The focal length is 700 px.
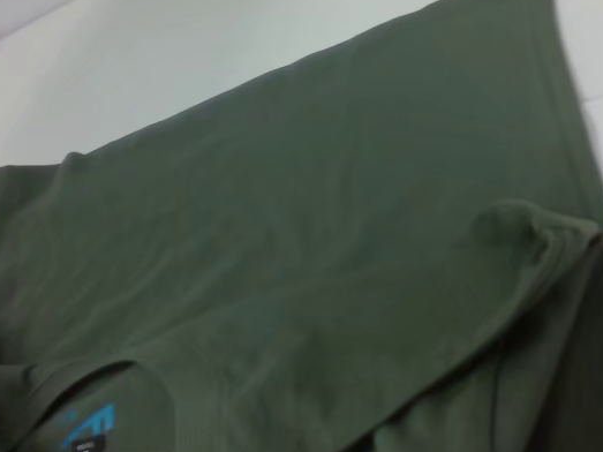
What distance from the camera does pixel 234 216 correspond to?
0.43 metres

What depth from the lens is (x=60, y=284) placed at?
0.48 meters

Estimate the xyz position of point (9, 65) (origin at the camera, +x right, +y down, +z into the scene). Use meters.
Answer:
(-0.408, -0.225, 0.989)

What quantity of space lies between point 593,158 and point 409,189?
8.8cm

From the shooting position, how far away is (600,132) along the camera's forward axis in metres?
0.33

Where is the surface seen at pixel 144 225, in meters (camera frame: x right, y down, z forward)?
(-0.107, 0.000, 0.477)

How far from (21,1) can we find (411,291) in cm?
97.1

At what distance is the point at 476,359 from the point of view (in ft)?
0.88

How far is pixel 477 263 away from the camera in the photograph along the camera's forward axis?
301 mm

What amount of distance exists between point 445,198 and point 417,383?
107 mm

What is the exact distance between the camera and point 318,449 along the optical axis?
0.27 meters

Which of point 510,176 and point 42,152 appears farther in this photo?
point 42,152

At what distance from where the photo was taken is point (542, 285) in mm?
275

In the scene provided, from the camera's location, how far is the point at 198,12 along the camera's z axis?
0.74 meters

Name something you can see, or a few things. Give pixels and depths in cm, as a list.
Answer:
- shirt (318, 218): 38.4 cm
- label (85, 429): 35.1 cm

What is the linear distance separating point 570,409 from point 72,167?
1.596ft

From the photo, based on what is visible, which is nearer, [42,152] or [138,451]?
[138,451]

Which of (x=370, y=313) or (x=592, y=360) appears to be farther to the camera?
(x=370, y=313)
